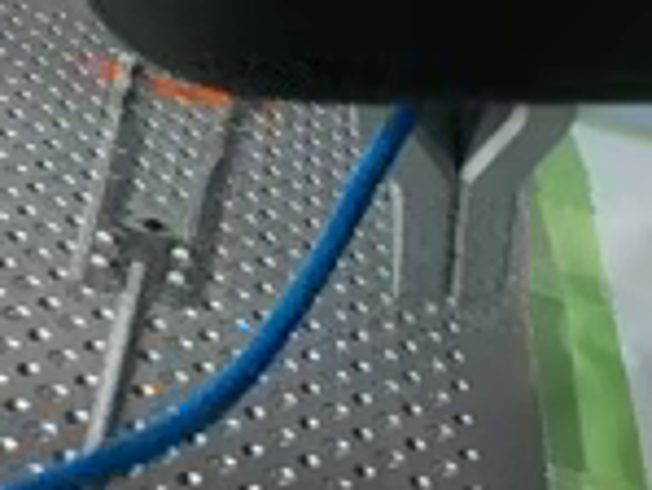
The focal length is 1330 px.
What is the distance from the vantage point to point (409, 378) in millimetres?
516

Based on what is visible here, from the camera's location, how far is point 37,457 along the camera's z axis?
42.7 centimetres

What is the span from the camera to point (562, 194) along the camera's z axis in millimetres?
684

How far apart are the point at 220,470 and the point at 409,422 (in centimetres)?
7.8

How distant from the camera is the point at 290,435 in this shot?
0.468m

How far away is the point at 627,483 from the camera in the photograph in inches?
19.45

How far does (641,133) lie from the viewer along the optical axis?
797 millimetres

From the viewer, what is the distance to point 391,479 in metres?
0.460

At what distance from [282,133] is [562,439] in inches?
9.09

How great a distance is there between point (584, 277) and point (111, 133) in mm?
354

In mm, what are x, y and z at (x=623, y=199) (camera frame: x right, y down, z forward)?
(159, -25, 707)

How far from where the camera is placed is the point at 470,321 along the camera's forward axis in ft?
1.833

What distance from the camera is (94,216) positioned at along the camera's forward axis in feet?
1.040

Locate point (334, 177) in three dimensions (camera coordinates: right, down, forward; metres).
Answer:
(0.004, -0.033, 0.636)

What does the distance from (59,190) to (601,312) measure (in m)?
0.243

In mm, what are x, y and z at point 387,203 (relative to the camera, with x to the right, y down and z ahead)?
(29, -20, 626)

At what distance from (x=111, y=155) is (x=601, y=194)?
443mm

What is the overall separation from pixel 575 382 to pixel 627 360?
1.55 inches
